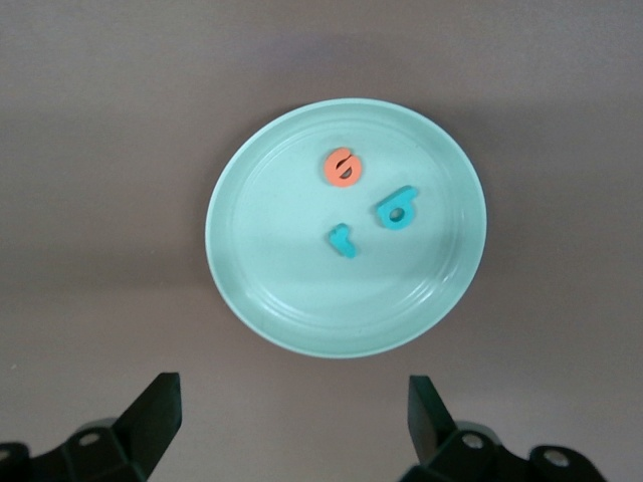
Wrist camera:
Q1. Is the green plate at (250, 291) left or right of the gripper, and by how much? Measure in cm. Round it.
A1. 4 cm to the left, approximately.

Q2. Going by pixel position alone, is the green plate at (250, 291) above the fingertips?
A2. Yes.

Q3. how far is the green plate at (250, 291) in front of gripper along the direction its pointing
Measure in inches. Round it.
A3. It's 5 in.

